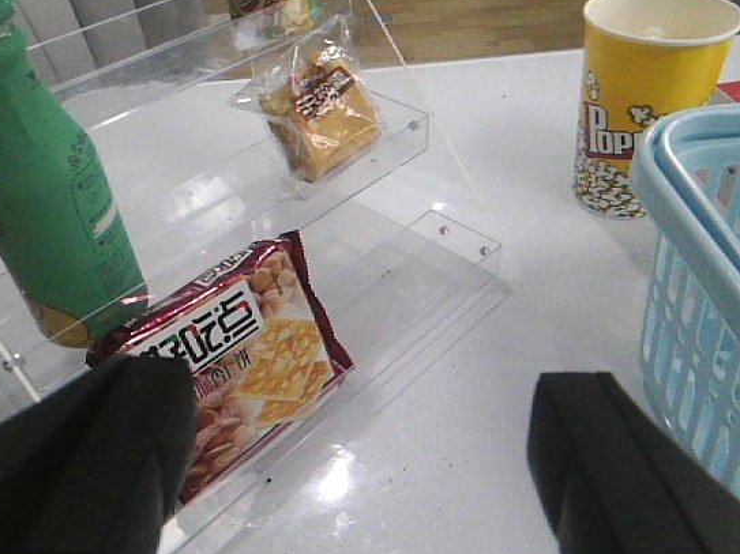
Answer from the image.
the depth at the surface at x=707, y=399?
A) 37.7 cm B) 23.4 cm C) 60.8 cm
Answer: A
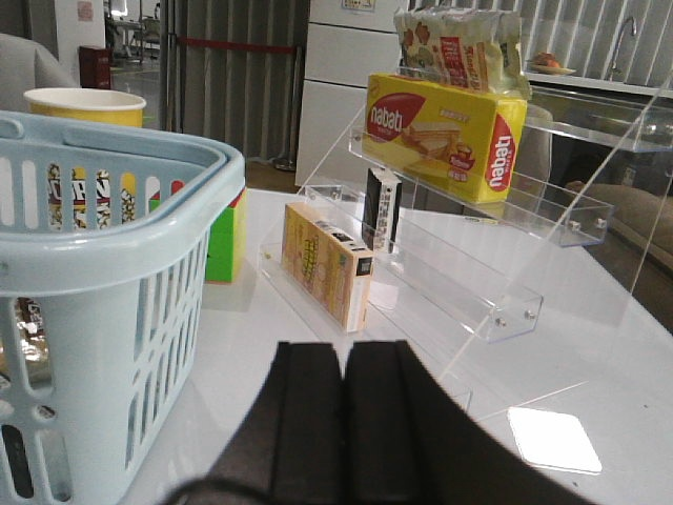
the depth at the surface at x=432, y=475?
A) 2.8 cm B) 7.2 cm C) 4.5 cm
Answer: B
